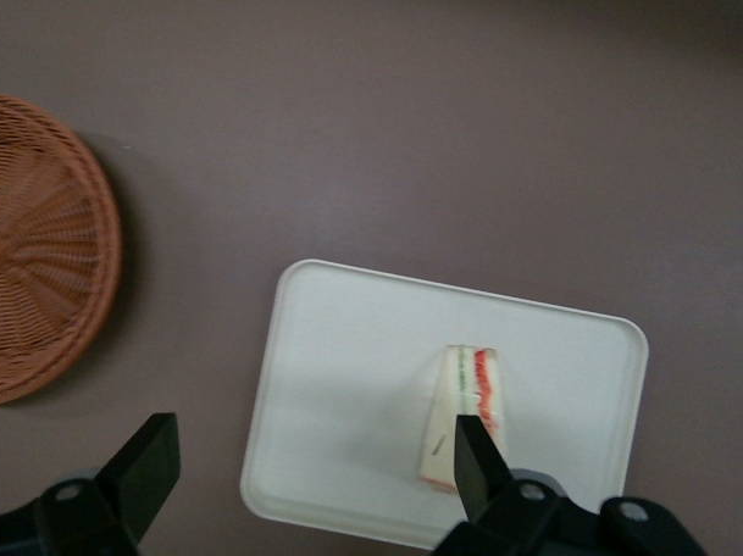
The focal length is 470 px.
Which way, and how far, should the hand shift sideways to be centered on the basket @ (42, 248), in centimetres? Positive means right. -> -30.1
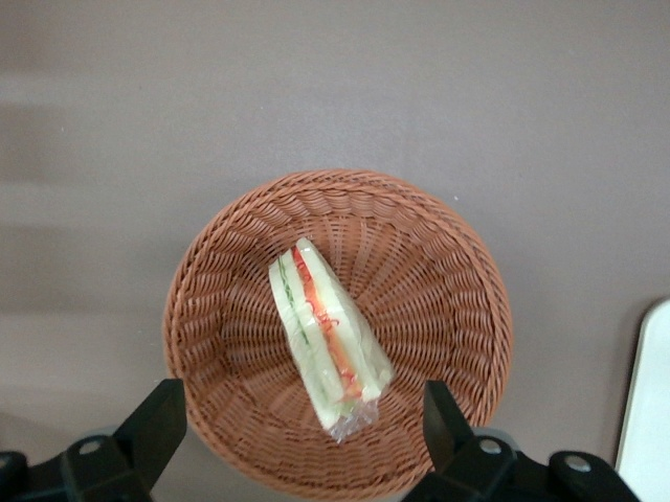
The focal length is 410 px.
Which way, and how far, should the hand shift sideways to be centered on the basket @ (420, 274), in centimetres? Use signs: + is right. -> +8.8
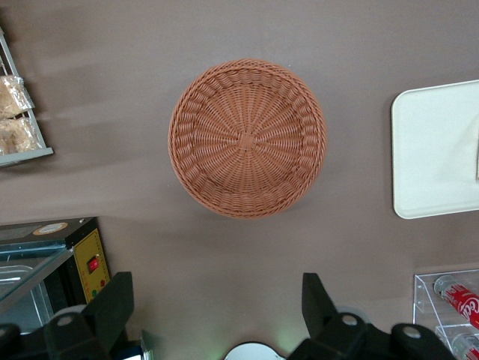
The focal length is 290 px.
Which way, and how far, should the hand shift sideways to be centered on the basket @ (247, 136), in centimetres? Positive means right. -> +2.6
